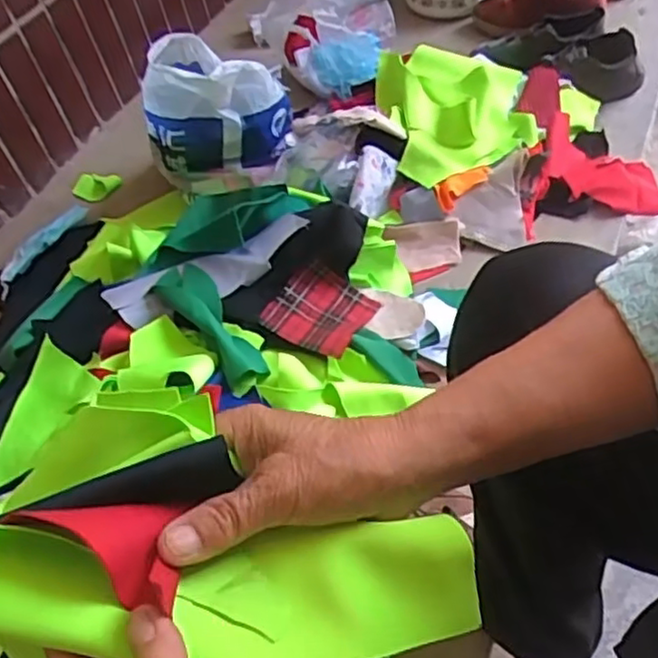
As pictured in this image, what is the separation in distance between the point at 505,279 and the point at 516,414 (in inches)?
6.16

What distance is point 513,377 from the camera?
0.327 metres

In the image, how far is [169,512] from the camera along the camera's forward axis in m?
0.302

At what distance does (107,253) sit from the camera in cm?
104.2

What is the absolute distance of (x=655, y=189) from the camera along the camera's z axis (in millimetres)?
1109

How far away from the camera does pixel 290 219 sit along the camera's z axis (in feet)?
3.094

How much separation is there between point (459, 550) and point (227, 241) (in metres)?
0.681

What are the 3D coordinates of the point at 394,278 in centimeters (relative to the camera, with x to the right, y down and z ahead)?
(9.3, -7.1, 98.6)

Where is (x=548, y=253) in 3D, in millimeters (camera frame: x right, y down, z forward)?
(139, -48, 443)

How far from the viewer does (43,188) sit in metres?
1.286

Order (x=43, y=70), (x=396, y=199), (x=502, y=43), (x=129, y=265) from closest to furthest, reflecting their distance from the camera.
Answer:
1. (x=129, y=265)
2. (x=396, y=199)
3. (x=43, y=70)
4. (x=502, y=43)

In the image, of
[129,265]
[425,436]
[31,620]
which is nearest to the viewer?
[31,620]

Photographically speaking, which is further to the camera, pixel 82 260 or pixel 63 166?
pixel 63 166

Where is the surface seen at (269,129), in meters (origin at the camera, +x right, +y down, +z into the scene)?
(-0.097, -0.327, 1.145)

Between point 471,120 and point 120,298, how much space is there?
626 millimetres

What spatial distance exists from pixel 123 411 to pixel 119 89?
128.0 cm

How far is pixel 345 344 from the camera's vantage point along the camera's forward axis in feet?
2.880

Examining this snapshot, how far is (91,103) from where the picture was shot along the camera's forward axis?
1359mm

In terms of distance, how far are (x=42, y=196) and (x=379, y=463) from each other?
1.164m

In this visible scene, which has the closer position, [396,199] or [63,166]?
[396,199]

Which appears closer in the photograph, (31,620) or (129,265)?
(31,620)

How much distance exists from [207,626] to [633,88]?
1283mm

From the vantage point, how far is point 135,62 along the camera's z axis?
1.454m
